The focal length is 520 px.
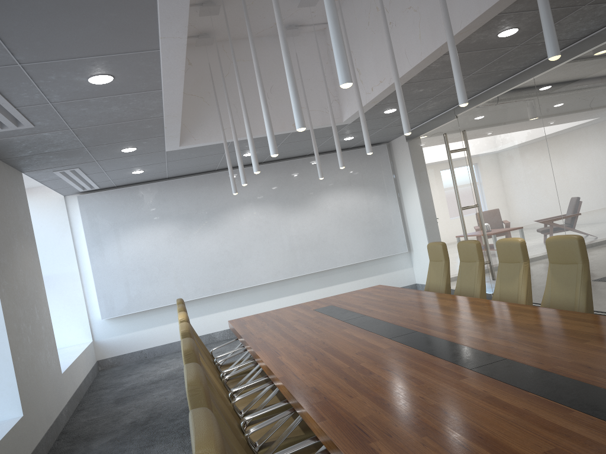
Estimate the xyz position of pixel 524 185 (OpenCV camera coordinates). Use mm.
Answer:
(3295, -620, 7802)

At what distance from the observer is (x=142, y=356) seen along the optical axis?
1050 cm

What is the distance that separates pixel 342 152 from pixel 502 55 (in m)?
5.51

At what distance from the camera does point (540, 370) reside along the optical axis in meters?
2.93

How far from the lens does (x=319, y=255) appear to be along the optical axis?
1131 cm

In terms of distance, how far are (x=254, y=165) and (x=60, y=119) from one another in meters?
2.01

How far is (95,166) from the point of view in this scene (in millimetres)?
8063

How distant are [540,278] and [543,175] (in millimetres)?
1571

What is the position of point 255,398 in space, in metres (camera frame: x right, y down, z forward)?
(-0.41, 1.51, 4.62)

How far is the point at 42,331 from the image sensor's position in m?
6.85

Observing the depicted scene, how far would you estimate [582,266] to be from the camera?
462 centimetres

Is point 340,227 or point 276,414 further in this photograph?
point 340,227

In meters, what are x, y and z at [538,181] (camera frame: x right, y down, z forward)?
(3.37, -0.65, 7.51)

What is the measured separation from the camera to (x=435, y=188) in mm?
10320

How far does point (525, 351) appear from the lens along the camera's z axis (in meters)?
3.31

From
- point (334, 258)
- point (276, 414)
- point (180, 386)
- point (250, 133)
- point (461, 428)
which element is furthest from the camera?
point (334, 258)

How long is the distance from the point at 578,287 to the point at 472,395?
242 cm

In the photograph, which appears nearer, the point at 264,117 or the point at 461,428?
the point at 461,428

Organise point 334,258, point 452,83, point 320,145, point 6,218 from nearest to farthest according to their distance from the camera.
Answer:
point 6,218 → point 452,83 → point 320,145 → point 334,258

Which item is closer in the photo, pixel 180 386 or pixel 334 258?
pixel 180 386

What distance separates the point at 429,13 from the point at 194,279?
23.2ft

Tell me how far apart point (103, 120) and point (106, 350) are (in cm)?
616

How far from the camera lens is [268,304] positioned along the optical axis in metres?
11.2
